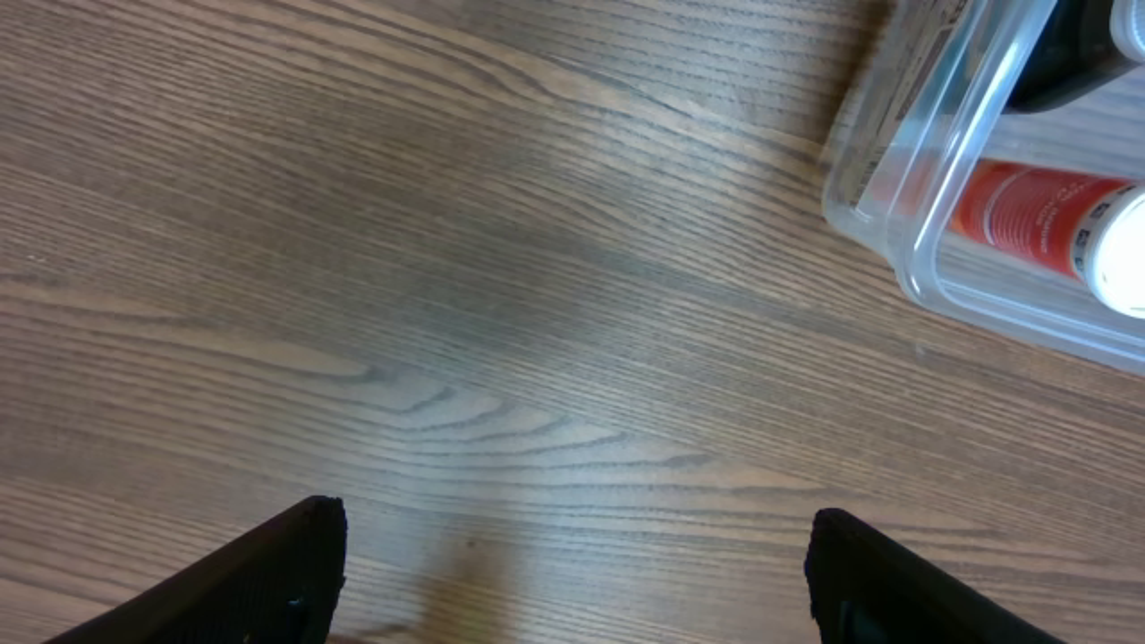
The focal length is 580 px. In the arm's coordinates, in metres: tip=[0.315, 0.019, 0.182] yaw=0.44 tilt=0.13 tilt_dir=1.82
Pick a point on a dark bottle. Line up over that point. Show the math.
Dark bottle: pixel (1092, 43)
Spot straight below the gripper: (563, 266)
Offset right in the picture ≈ 0.151 m
Offset up in the picture ≈ 0.087 m
Picture right, in the arm's axes = (cos(yaw), sin(yaw)) = (cos(0.44), sin(0.44)) = (0.905, 0.426)
Picture up, in the arm's axes = (-sin(yaw), cos(yaw)) = (-0.426, 0.905)
Move = offset right × picture right + offset up × picture up = 0.151 × (0.905, 0.426) + 0.087 × (-0.426, 0.905) = (0.100, 0.143) m
Target = tip + move = (0.315, 0.019) + (0.100, 0.143) = (0.415, 0.162) m
Distance to move = √(0.100² + 0.143²) = 0.174 m
Lined up before moving (within 0.02 m)? 0.174 ≥ 0.02, so no
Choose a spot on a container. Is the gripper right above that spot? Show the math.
Container: pixel (920, 124)
Spot straight below the gripper: (563, 266)
Offset right in the picture ≈ 0.117 m
Offset up in the picture ≈ 0.065 m
Picture right, in the arm's axes = (cos(yaw), sin(yaw)) = (cos(0.44), sin(0.44)) = (0.905, 0.426)
Picture up, in the arm's axes = (-sin(yaw), cos(yaw)) = (-0.426, 0.905)
Move = offset right × picture right + offset up × picture up = 0.117 × (0.905, 0.426) + 0.065 × (-0.426, 0.905) = (0.078, 0.109) m
Target = tip + move = (0.315, 0.019) + (0.078, 0.109) = (0.393, 0.128) m
Distance to move = √(0.078² + 0.109²) = 0.134 m
Lined up (within 0.02 m)? 0.134 ≥ 0.02, so no
